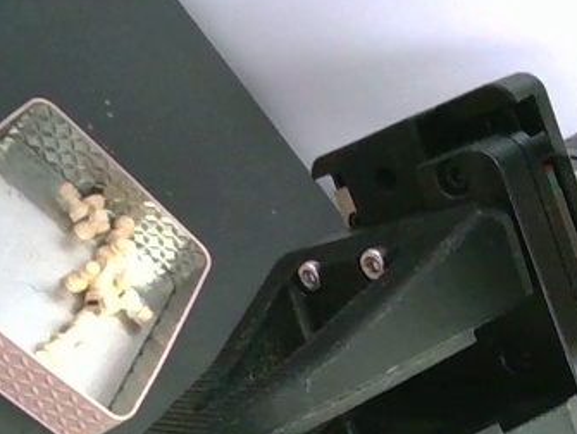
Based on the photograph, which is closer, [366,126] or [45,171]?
[45,171]

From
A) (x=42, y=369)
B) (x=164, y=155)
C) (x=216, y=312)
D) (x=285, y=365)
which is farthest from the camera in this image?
(x=164, y=155)

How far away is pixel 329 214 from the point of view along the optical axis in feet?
2.588

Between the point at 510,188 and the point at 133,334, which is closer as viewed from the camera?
the point at 510,188

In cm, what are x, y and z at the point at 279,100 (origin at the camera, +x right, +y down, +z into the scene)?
(-1.1, -13.8, 83.0)

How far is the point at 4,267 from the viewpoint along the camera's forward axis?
0.432 m

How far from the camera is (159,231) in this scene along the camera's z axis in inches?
20.10

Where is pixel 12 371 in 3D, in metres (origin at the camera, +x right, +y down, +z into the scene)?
(-0.156, 0.087, 0.371)

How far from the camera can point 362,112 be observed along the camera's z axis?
80.0cm

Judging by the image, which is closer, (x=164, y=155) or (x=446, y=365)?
(x=446, y=365)

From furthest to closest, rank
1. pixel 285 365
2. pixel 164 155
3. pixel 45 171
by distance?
pixel 164 155 → pixel 45 171 → pixel 285 365

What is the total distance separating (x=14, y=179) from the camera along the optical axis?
0.475 m

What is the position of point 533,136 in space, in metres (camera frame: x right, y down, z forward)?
(0.049, -0.016, 0.139)

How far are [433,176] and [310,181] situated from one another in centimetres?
65.6

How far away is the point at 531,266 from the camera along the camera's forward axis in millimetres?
128

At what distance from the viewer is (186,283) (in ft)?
1.654

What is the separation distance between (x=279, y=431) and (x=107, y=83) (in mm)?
551

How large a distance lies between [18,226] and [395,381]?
39.6cm

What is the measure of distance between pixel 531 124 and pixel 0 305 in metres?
0.366

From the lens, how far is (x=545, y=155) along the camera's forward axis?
0.454ft

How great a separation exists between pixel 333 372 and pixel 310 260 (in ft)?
0.165

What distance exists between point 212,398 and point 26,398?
0.997ft

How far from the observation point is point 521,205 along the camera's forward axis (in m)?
0.129
